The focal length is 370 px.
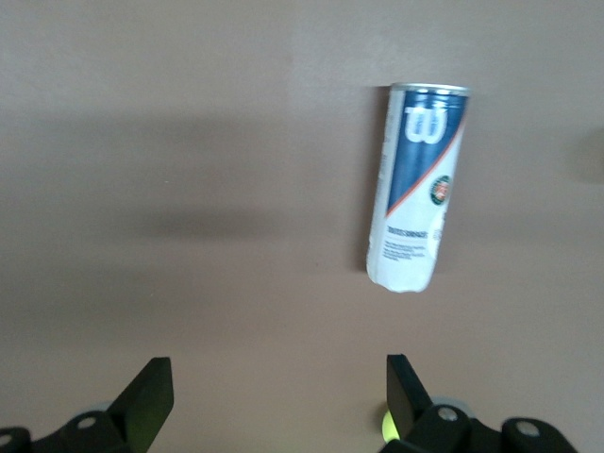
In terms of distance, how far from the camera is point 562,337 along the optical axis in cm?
50.4

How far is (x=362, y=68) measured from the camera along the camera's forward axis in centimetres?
37.3

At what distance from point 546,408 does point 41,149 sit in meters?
0.762

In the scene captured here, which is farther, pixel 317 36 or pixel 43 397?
pixel 43 397

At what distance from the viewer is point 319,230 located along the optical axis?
43.6 cm

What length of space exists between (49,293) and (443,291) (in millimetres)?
498

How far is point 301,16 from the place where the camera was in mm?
354

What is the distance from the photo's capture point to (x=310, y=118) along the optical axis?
0.389 meters

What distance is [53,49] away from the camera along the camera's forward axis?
1.168 feet

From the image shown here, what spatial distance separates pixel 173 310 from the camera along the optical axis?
466 mm

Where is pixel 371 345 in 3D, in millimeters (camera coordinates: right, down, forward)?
(91, 161, 497)

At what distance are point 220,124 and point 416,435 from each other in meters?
0.356

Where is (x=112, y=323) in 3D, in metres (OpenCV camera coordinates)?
(-0.248, 0.123, 0.470)

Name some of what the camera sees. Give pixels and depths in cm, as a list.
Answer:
- can (418,183): 35.5 cm

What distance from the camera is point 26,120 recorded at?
0.378 m

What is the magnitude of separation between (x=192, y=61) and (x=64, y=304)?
1.111ft

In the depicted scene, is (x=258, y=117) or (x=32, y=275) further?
(x=32, y=275)

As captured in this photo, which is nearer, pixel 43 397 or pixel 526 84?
pixel 526 84
